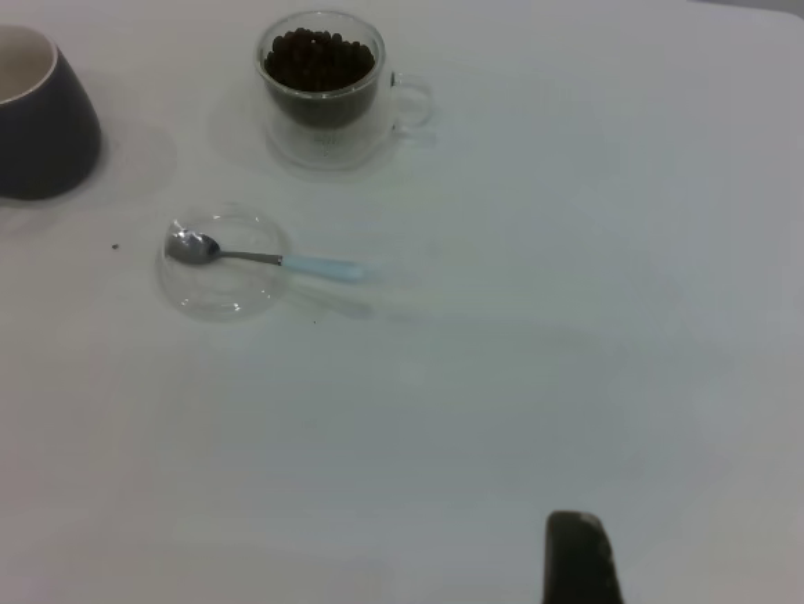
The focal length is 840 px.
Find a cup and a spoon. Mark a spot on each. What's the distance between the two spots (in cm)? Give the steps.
Cup: pixel (50, 135), depth ≈ 54.9 cm
Spoon: pixel (191, 248), depth ≈ 56.8 cm
Gap in the image plane ≈ 11.1 cm
Depth gap = 56.8 - 54.9 = 1.9 cm
Distance = sqrt(gap in the image plane^2 + depth gap^2) = sqrt(11.1^2 + 1.9^2) = 11.3 cm
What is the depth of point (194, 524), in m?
0.474
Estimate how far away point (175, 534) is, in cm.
47.1
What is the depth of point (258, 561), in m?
0.465
